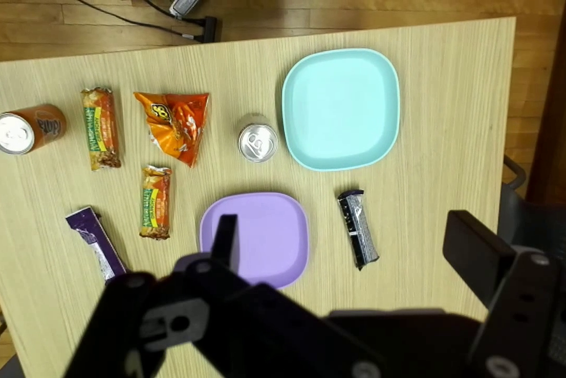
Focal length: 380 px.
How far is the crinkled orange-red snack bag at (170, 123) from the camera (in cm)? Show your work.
Real size ~ 9.1 cm
Opposite edges: (169, 155), (171, 93)
Apparent size = sqrt((171 - 169)**2 + (155 - 93)**2) = 62 px
Depth = focal length * real size / apparent size = 380 * 9.1 / 62 = 55.8 cm
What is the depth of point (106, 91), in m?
0.565
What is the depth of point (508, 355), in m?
0.074
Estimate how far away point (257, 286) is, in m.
0.099
